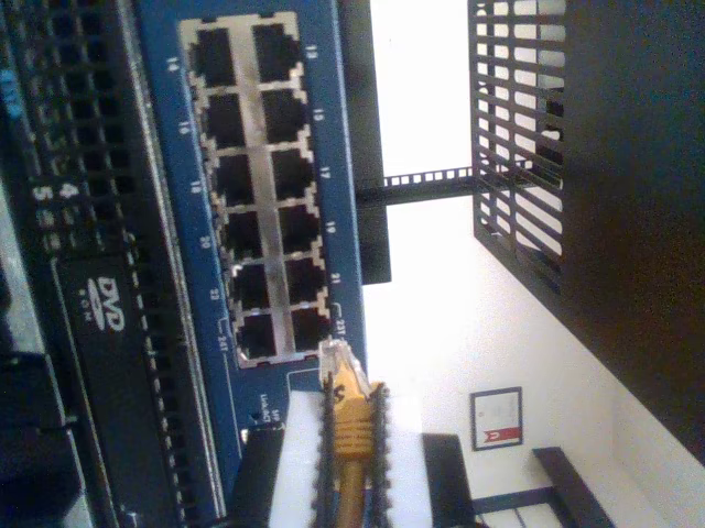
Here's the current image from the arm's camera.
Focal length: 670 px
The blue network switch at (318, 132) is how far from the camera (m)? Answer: I'd estimate 0.165m.
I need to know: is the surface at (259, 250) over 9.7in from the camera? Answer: no
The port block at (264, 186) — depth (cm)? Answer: The camera is 16.7cm from the port block at (264, 186).
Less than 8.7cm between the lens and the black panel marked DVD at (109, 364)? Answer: no
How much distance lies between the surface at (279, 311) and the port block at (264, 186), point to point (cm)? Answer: 3.4cm or so.
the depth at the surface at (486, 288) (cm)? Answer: It's 427.6cm away.
